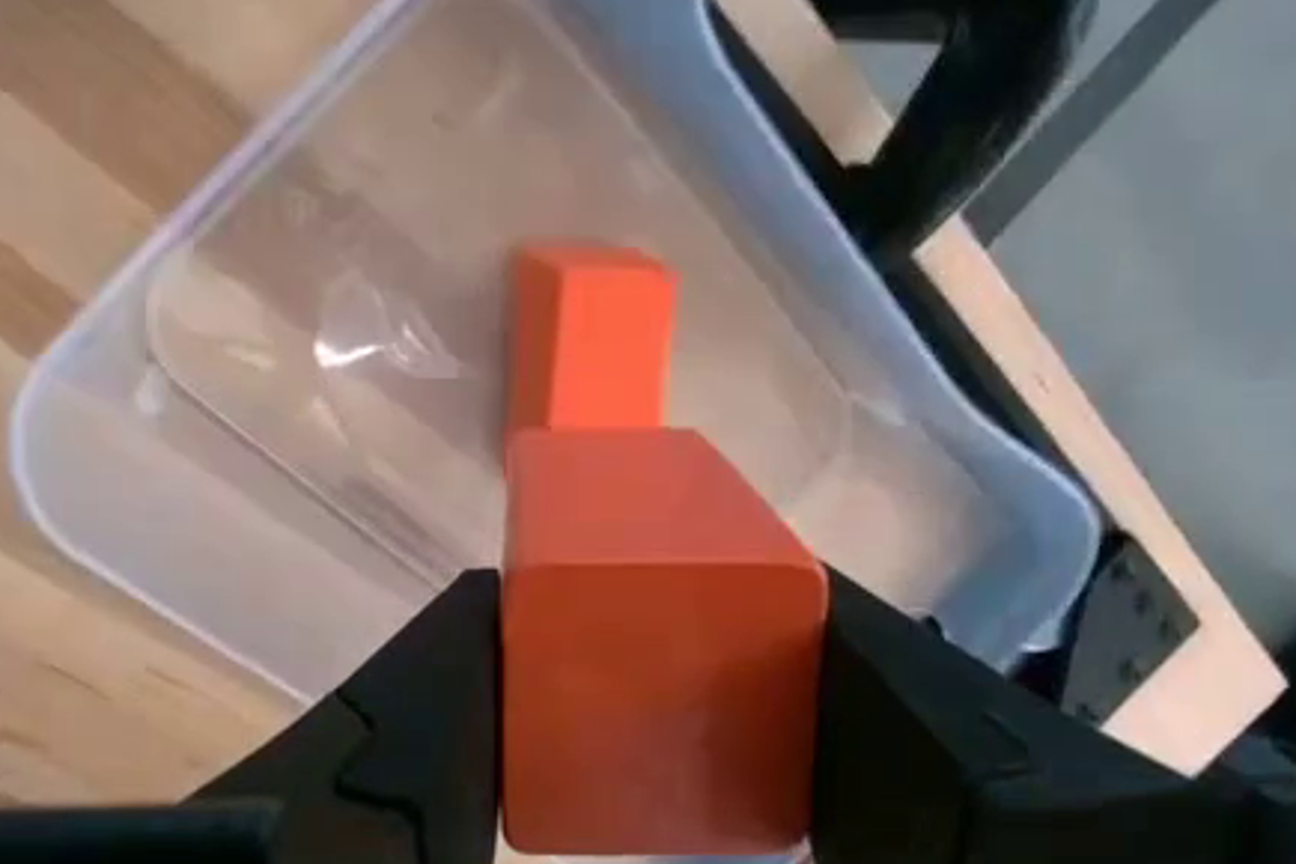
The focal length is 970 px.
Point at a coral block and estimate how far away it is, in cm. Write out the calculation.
Location: (653, 668)
Edge pixels: (504, 640), (820, 640)
Size in the image = 820 − 504 = 316 px
Physical size ≈ 2.8 cm
Distance from the camera = focal length × physical size ÷ size in the image = 970 × 2.8 ÷ 316 = 8.6 cm
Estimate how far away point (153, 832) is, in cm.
3.5
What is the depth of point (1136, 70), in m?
1.300
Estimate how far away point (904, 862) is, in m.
0.069
